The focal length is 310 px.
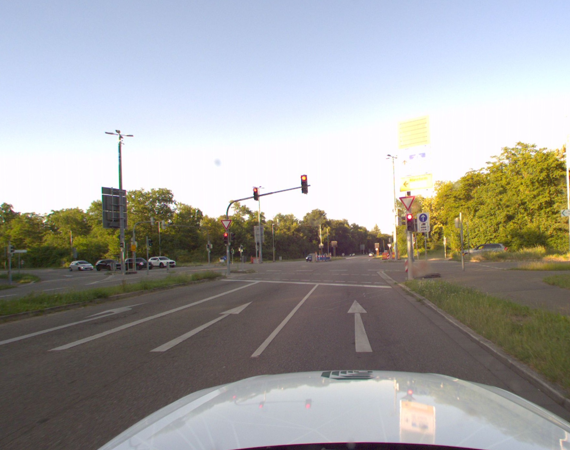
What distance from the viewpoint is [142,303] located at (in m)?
10.6

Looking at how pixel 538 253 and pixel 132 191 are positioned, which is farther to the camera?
pixel 132 191

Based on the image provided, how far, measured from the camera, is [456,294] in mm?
7408

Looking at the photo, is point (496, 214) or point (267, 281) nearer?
point (267, 281)

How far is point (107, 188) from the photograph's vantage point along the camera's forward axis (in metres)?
36.6

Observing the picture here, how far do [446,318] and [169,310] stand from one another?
703cm

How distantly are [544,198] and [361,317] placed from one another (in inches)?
2091

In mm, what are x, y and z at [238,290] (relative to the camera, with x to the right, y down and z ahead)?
(-1757, 2626, 12984)

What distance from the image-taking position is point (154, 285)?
46.9 ft

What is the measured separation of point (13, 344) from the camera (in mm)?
6203

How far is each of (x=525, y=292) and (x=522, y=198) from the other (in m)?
57.3

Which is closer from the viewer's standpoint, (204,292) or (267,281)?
(204,292)

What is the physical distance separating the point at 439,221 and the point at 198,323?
7104 centimetres

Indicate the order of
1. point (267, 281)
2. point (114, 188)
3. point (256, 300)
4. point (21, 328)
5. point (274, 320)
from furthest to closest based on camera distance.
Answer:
point (114, 188), point (267, 281), point (256, 300), point (21, 328), point (274, 320)

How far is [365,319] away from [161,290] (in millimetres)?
10356

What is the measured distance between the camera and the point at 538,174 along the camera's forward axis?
4290 centimetres

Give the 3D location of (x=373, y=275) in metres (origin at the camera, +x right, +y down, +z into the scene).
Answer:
(5.07, 2.84, 17.20)

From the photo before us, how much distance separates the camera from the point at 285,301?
961 centimetres

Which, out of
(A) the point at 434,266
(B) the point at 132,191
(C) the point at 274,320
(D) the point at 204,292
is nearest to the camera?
(C) the point at 274,320

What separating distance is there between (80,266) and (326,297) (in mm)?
54384

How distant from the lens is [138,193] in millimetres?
84906

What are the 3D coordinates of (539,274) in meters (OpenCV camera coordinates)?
(11.15, 2.08, 11.93)

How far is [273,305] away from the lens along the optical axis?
8.98 metres
